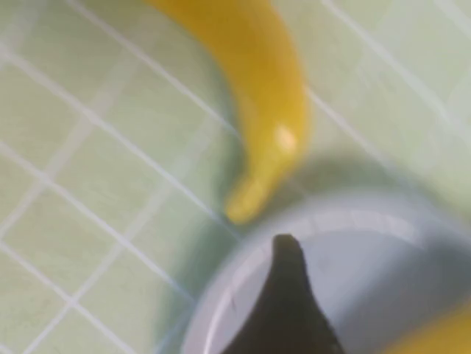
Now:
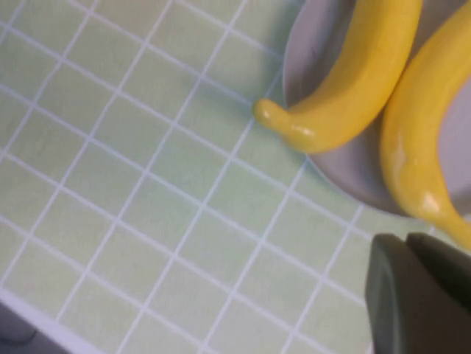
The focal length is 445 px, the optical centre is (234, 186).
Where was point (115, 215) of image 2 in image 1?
out of view
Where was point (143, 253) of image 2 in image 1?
out of view
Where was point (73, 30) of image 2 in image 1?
out of view
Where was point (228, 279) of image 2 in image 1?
out of view
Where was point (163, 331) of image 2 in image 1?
out of view
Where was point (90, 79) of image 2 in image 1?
out of view
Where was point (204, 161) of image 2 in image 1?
out of view
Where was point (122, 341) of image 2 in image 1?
out of view
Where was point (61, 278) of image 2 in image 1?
out of view
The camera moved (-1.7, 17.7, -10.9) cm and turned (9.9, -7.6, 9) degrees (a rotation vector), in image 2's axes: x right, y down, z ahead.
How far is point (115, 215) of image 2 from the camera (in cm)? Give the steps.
Same point in image 1: out of view, so can't triangulate
Depth: about 32.2 cm
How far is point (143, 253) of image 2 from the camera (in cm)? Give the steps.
Same point in image 1: out of view, so can't triangulate
Depth: about 31.8 cm
